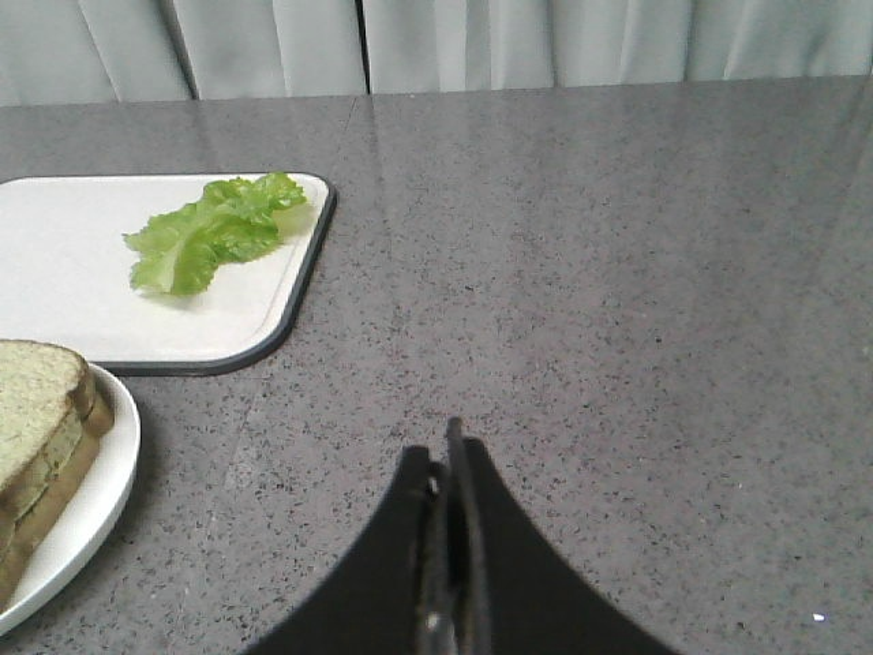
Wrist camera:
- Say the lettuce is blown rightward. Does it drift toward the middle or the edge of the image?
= the middle
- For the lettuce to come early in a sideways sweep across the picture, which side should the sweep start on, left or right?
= left
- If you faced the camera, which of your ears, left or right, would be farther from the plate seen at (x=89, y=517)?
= left
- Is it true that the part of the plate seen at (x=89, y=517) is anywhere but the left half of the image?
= no
